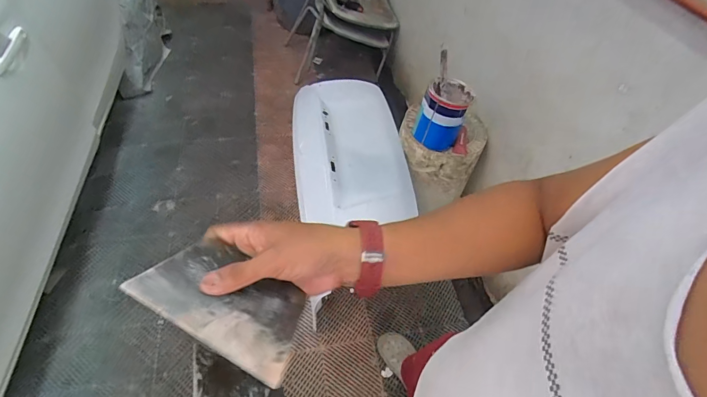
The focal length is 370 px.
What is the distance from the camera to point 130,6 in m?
1.978

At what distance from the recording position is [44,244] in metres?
1.516

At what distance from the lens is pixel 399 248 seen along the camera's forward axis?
0.358 meters

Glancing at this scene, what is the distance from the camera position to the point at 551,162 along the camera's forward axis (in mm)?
1064

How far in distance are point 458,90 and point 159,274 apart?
1.230 m

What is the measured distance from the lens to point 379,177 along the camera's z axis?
4.495 feet

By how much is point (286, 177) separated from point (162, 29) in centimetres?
142.8

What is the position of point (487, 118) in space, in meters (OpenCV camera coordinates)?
(0.523, -0.314, 1.455)

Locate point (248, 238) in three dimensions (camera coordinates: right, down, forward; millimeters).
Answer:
(-102, 39, 362)

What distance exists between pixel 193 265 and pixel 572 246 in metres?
0.328

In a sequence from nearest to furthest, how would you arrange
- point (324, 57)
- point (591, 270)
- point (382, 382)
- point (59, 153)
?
1. point (591, 270)
2. point (382, 382)
3. point (59, 153)
4. point (324, 57)

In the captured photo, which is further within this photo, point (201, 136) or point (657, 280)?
point (201, 136)

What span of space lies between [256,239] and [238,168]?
165.4cm

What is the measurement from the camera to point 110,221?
164.5 centimetres

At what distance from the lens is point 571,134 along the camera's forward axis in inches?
38.61

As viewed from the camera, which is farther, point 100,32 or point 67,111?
point 100,32

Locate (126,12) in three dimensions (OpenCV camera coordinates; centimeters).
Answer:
(-118.4, -97.3, 194.5)

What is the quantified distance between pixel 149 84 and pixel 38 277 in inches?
50.07

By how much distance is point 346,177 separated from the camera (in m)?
1.361

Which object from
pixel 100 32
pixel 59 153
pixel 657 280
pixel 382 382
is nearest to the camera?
pixel 657 280

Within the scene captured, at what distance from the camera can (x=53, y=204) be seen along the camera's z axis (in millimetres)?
1552

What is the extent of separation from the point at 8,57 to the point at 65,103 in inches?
18.99

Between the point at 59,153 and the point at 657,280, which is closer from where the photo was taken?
the point at 657,280
